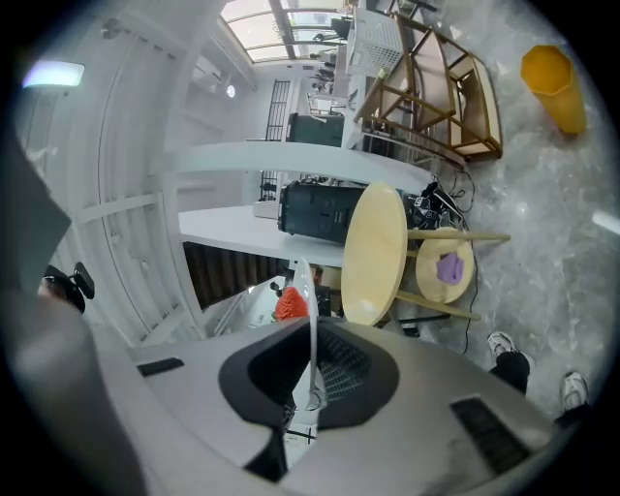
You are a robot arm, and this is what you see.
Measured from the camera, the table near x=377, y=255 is 0.42 m away.
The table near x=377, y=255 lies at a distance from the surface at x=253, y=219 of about 2.40 m.
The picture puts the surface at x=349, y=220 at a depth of 1.39 m.
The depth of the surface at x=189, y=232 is 1.56 m.
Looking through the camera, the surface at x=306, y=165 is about 0.95 m away.
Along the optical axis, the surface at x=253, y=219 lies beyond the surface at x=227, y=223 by 0.37 m.
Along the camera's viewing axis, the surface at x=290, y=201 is 1.39 m out.
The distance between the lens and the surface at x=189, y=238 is 1.49 m.
